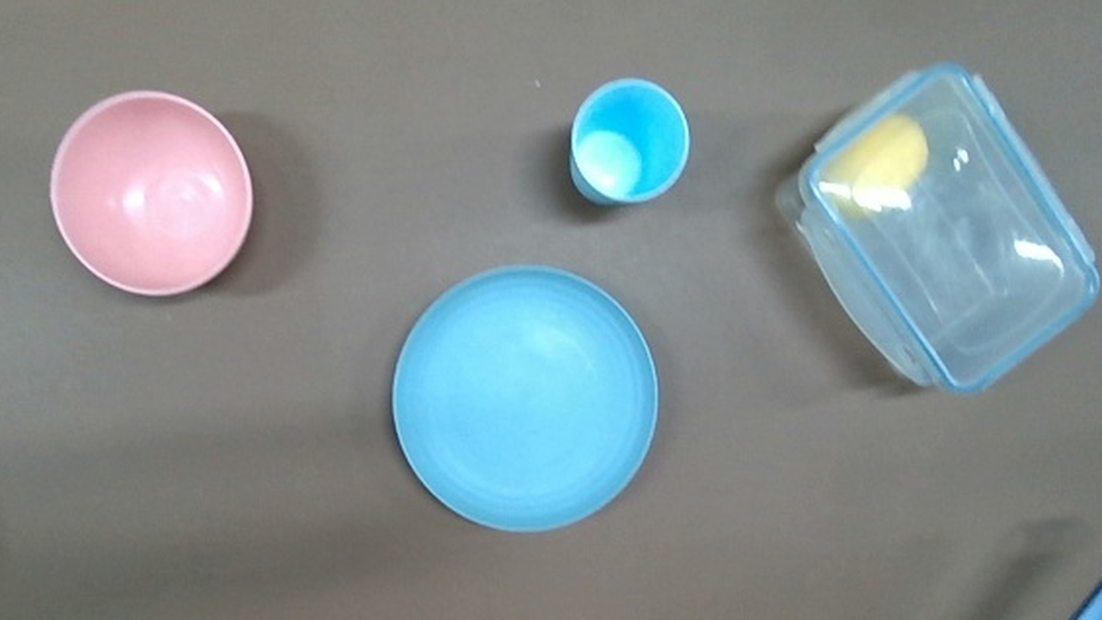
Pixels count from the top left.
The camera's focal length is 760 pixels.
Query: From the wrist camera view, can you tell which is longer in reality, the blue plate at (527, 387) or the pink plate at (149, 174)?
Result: The blue plate.
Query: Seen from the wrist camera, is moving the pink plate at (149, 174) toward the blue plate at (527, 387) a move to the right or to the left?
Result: Right.
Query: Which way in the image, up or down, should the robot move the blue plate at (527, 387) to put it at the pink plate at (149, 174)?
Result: Up.
